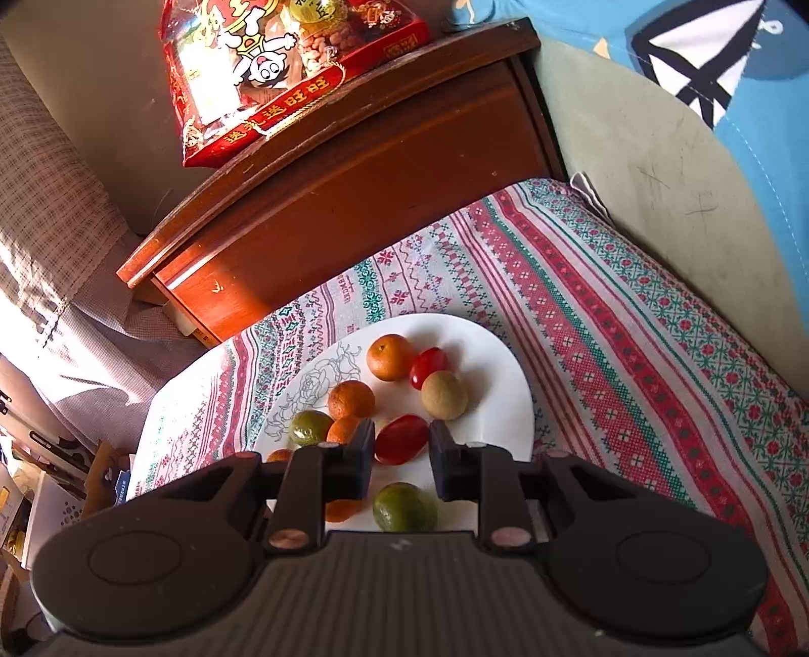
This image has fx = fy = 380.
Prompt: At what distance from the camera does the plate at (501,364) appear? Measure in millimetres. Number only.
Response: 215

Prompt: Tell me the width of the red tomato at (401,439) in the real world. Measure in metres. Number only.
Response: 0.024

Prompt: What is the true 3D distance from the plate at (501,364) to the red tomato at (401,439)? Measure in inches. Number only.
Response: 2.8

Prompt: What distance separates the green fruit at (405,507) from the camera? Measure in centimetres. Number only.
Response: 16.5

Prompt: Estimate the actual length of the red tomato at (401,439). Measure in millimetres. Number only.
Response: 35

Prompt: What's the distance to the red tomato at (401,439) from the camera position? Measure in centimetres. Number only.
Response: 20.3

